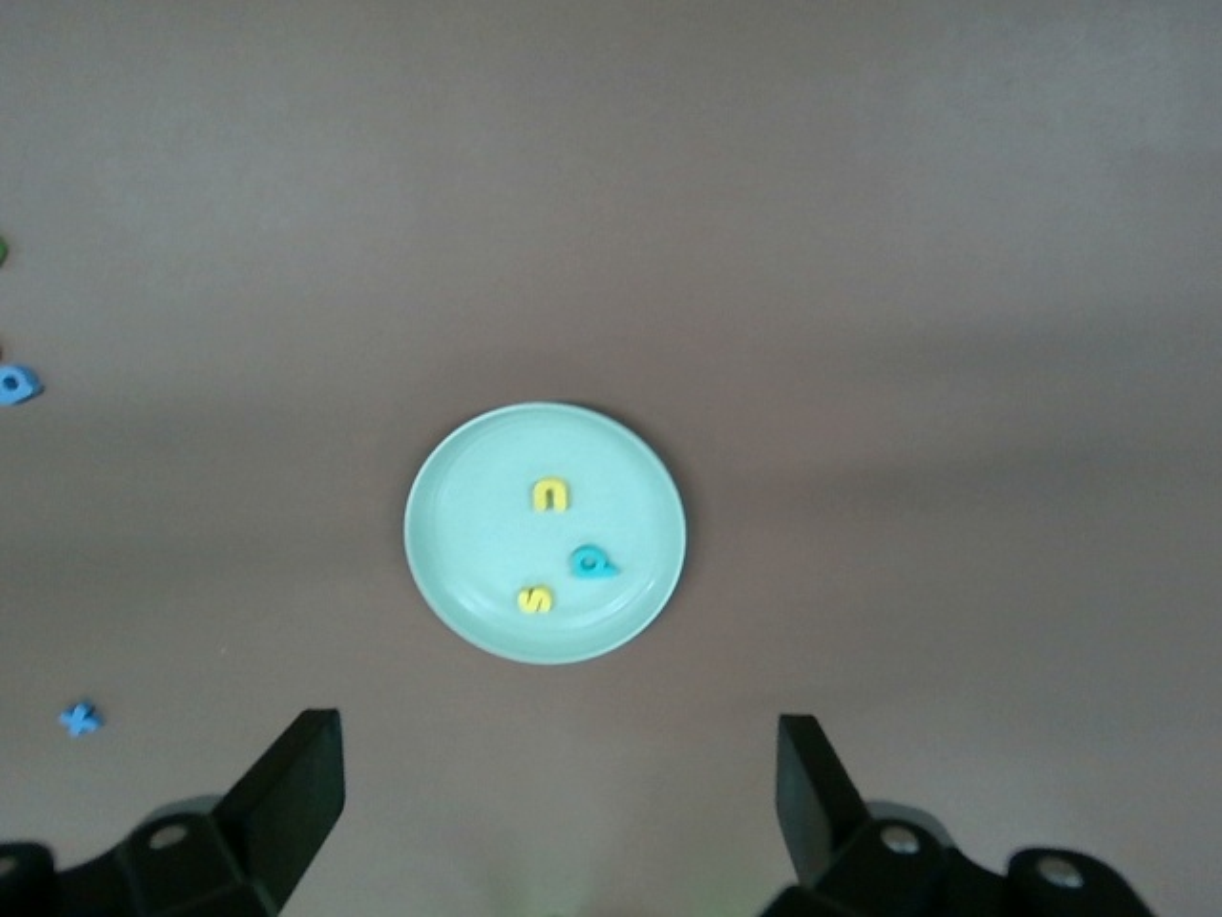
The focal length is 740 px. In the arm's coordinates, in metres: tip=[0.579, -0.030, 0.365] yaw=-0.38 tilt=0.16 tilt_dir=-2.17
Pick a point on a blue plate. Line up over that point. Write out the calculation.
Blue plate: at (545, 533)
Spot straight below the gripper: (612, 407)
Gap right in the picture ≈ -0.050 m
Gap up in the picture ≈ -0.093 m
Picture right, in the arm's axes = (cos(yaw), sin(yaw)) = (cos(-0.38), sin(-0.38)) = (0.929, -0.371)
Picture up, in the arm's axes = (-sin(yaw), cos(yaw)) = (0.371, 0.929)
Move = gap right × picture right + gap up × picture up = -0.050 × (0.929, -0.371) + (-0.093) × (0.371, 0.929) = (-0.081, -0.068) m
Goal = tip + move = (0.579, -0.030) + (-0.081, -0.068) = (0.498, -0.098) m
Distance to move = √((-0.081)² + (-0.068)²) = 0.106 m
Lined up to begin with (within 0.02 m)? 0.106 ≥ 0.02, so no
